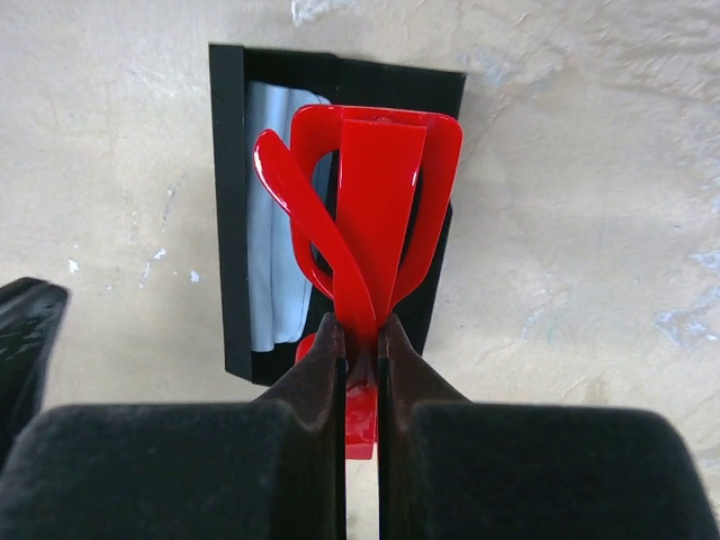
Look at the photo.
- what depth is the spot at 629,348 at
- 24.5 cm.
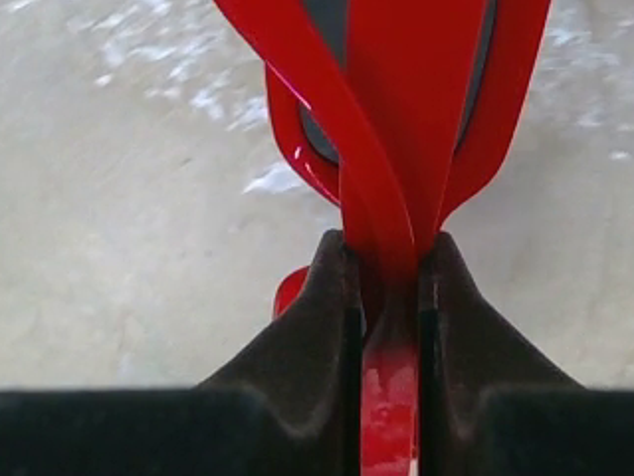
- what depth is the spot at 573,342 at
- 24.5 cm.
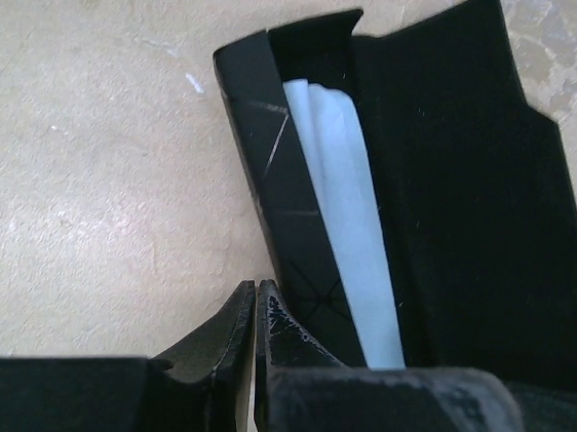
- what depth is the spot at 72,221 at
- 14.5 cm.
